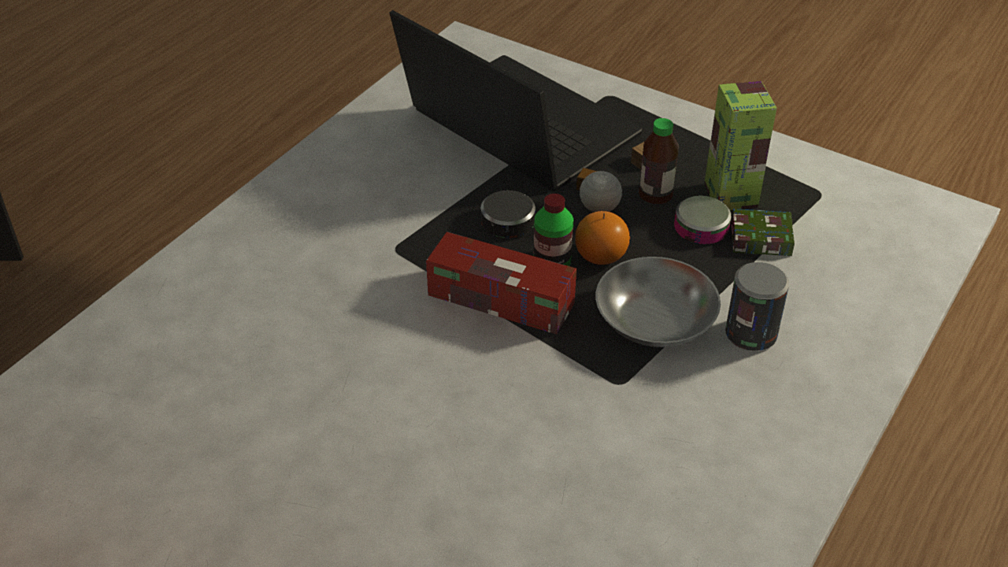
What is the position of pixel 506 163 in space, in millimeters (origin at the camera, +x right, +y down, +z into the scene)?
(5, -200, 2017)

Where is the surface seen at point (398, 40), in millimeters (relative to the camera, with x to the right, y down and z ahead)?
(-175, -404, 2009)

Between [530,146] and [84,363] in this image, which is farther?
[530,146]

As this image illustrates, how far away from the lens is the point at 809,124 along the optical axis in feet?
10.615

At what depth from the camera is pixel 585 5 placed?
145.20 inches

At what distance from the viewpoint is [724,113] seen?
183.6cm

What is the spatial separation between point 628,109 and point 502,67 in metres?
0.251

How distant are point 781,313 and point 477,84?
0.606m

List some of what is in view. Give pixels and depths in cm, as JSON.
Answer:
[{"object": "can", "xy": [757, 306], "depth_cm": 164.3}, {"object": "box", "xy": [762, 232], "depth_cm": 185.2}]

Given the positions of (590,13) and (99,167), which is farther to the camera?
(590,13)

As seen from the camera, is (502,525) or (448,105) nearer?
(502,525)

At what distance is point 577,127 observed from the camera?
207.6cm

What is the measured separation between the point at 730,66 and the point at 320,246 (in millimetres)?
1911

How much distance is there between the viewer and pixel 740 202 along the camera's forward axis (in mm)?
1924

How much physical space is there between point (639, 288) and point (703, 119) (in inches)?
18.56

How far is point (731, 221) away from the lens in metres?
1.909

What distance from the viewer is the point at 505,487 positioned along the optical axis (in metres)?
1.531

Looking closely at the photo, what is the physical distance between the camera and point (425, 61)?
1989mm
